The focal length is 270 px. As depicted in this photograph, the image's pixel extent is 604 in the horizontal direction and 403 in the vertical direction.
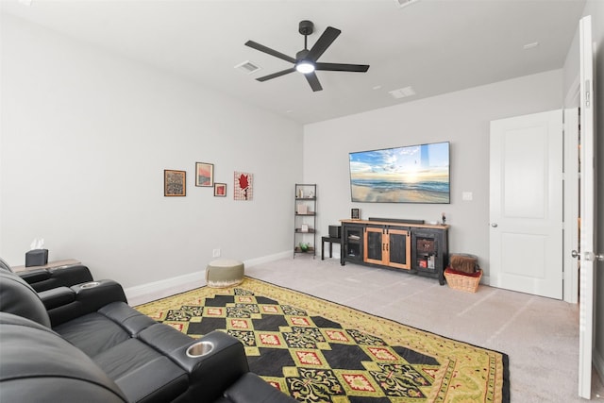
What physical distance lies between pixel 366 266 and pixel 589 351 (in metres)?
3.39

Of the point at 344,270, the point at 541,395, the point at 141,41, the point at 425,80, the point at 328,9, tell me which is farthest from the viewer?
the point at 344,270

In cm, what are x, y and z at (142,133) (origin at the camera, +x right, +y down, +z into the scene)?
(-214, -91, 367)

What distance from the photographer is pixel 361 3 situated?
2516 mm

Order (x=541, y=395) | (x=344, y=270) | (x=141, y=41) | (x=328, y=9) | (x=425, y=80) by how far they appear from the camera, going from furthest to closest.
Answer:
(x=344, y=270) → (x=425, y=80) → (x=141, y=41) → (x=328, y=9) → (x=541, y=395)

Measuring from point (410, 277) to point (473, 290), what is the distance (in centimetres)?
91

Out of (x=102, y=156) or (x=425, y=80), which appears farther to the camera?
(x=425, y=80)

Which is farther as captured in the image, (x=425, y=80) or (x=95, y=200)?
(x=425, y=80)

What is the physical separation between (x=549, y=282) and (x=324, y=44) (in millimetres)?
4037

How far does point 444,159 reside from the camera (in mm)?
4465

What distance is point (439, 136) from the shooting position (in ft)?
15.2

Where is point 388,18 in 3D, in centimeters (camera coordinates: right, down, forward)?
(85, -181, 271)

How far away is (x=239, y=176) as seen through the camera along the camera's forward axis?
4.93 m

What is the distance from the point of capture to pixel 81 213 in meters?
3.17

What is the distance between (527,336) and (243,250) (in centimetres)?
402

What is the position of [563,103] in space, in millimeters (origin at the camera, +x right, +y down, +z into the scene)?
(3471, -1301, 3637)

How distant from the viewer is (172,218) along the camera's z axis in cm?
399

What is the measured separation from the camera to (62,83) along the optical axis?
3.05 metres

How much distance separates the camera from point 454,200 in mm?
4492

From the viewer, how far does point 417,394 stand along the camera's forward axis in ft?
5.94

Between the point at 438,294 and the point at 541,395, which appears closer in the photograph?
the point at 541,395

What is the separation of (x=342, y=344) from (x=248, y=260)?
3.00 meters

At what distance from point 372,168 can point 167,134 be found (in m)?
3.55
